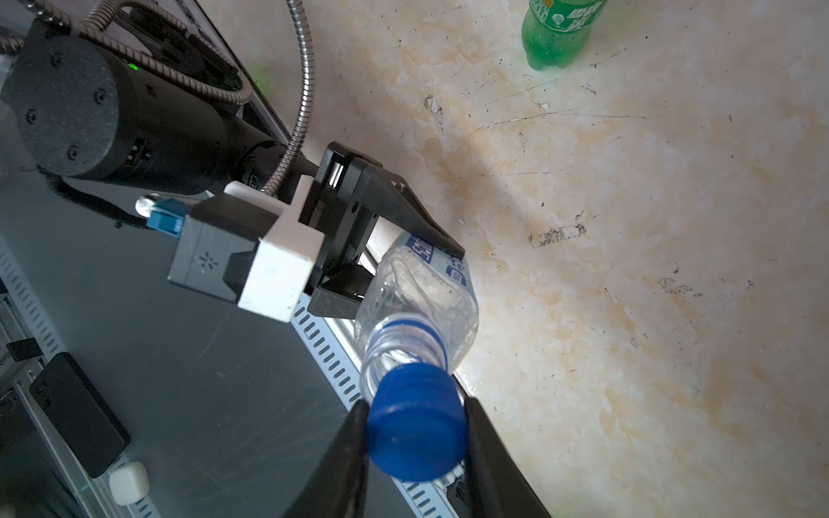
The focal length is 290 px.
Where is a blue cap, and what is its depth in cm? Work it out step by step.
Pixel: (416, 427)
Edge pixels: (367, 422), (466, 422)
Size in the image = 466 - 367 = 99 px
Physical size ≈ 2.7 cm
Distance from the camera = focal length * physical size / size in the image = 290 * 2.7 / 99 = 7.9 cm
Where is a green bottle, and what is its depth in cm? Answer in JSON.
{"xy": [557, 22], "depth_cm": 23.5}
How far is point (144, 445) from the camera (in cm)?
42.2
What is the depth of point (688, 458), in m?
0.296
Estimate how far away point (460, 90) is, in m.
0.324
